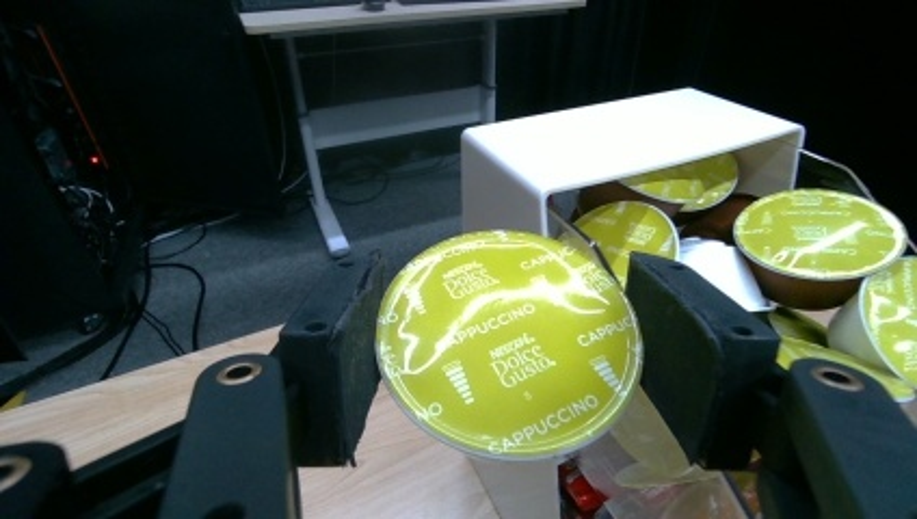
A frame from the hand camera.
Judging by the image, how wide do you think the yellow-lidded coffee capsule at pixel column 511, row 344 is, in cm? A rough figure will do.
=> ~5 centimeters.
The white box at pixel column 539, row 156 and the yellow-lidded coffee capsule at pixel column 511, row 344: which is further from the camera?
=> The white box.
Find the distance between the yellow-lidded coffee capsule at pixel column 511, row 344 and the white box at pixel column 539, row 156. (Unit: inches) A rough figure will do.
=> ~4 inches.
